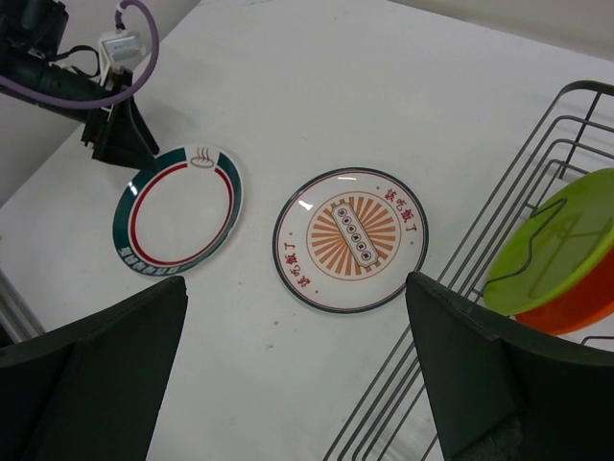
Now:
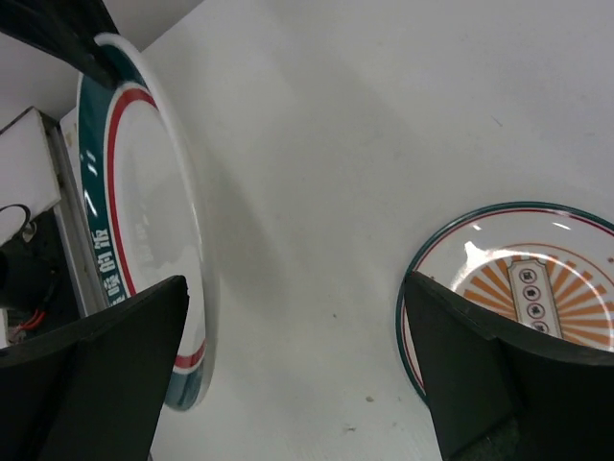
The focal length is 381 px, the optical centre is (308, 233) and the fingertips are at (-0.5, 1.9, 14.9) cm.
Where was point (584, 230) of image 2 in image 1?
[363, 177]
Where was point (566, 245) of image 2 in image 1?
[356, 188]
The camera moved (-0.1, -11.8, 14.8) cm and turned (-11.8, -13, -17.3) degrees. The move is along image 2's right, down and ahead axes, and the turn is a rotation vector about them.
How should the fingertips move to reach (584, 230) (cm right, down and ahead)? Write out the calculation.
In image 1: (363, 177)
Lens distortion: small
With the camera's turn undone = (363, 177) rotated by (11.8, 13, 17.3) degrees = (489, 123)
Parallax in y = 123 - 230 = -107 px
Pixels from centre = 123 - 233 = -110 px
Depth = (focal length × move down - pixels from centre × move ahead) / parallax = (381 × (-11.8) - (-110) × 14.8) / (-107) = (-4495.8 - (-1628)) / (-107) = -2867.8 / (-107) = 26.8 cm
Right of the camera ≈ 19.7 cm
Down from the camera ≈ -0.2 cm
From the fingertips = (right, down, depth) - fingertips = (19.7, -0.2, 26.8) - (-0.5, 1.9, 14.9) = (20.2, -2.1, 11.9) cm
Between the fingers? no
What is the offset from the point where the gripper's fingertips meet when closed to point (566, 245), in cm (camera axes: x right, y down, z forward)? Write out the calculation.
In image 1: (356, 188)
Lens distortion: small
With the camera's turn undone = (356, 188) rotated by (11.8, 13, 17.3) degrees = (477, 133)
Parallax in y = 133 - 245 = -112 px
Pixels from centre = 133 - 233 = -100 px
Depth = (focal length × move down - pixels from centre × move ahead) / parallax = (381 × (-11.8) - (-100) × 14.8) / (-112) = (-4495.8 - (-1480)) / (-112) = -3015.8 / (-112) = 26.9 cm
Right of the camera ≈ 18.4 cm
Down from the camera ≈ 0.9 cm
From the fingertips = (right, down, depth) - fingertips = (18.4, 0.9, 26.9) - (-0.5, 1.9, 14.9) = (18.9, -1.0, 12.0) cm
Between the fingers? no
